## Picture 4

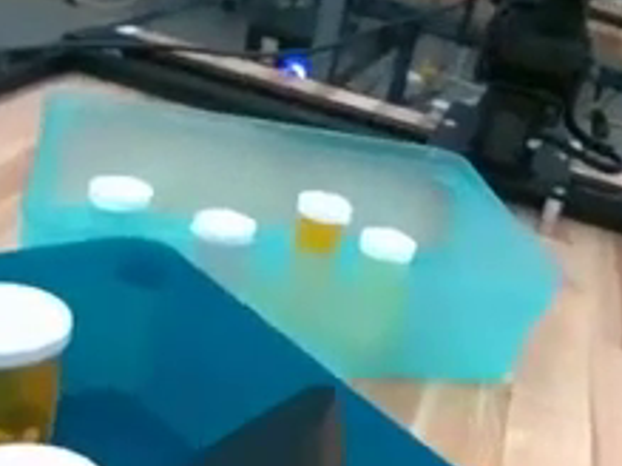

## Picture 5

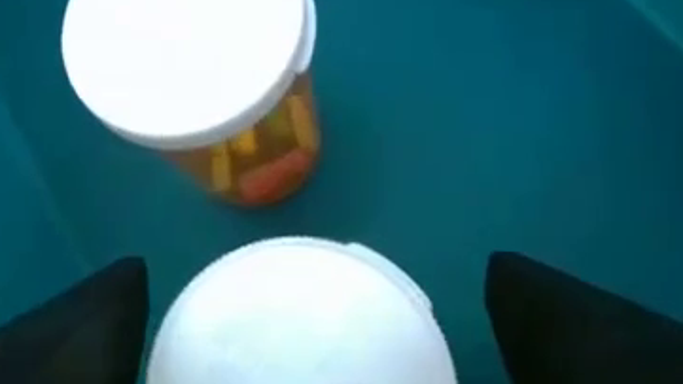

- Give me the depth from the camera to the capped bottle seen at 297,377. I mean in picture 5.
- 83 millimeters.
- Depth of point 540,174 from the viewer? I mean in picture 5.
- 167 millimeters.
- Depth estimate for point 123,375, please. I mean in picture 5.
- 90 millimeters.
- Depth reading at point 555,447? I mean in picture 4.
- 434 millimeters.
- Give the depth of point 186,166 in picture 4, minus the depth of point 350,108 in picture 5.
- 412 millimeters.
